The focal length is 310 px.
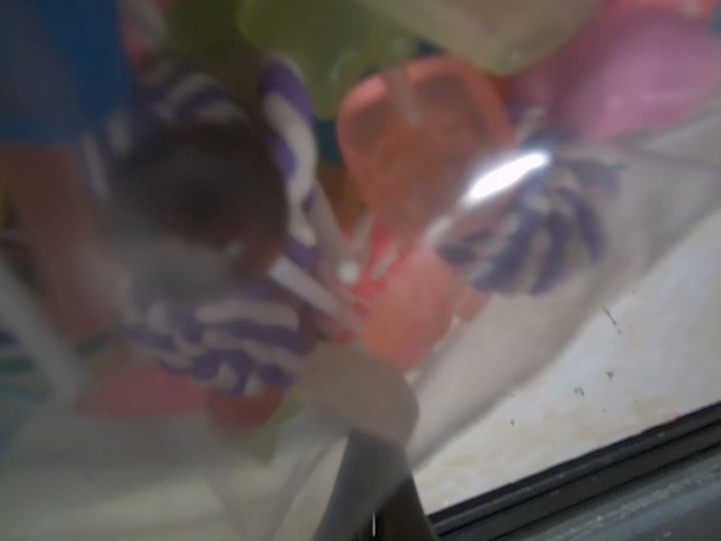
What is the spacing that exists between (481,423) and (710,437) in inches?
7.04

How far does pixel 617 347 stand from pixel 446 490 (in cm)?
8.7

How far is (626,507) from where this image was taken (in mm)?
186

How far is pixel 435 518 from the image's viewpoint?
0.455ft

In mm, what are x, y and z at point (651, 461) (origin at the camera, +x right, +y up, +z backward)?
(164, -101, -172)

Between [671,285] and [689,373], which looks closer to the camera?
[671,285]

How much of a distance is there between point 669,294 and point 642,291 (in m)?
0.015

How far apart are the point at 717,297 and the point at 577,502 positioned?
0.122 meters

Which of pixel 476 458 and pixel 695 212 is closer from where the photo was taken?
pixel 695 212

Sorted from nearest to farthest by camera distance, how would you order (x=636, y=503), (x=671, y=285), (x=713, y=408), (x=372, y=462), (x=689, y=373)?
(x=372, y=462) → (x=671, y=285) → (x=689, y=373) → (x=713, y=408) → (x=636, y=503)

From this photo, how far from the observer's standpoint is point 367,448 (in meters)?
0.080

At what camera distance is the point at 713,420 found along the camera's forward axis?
169mm

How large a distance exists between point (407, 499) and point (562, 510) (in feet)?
0.539

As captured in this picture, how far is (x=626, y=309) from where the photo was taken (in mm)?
105

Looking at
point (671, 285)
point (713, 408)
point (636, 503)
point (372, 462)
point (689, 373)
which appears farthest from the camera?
point (636, 503)

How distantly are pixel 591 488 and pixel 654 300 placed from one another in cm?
11.8

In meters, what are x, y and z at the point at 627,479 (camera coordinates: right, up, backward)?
(0.152, -0.111, -0.174)

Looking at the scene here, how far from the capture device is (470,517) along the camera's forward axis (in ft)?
0.472

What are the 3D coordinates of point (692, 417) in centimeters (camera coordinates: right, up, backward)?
(17.8, -7.4, -16.2)

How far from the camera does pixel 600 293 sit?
9.9cm

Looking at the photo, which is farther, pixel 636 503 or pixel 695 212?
pixel 636 503

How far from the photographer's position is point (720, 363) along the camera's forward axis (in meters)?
0.143

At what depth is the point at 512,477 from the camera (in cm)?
14.0
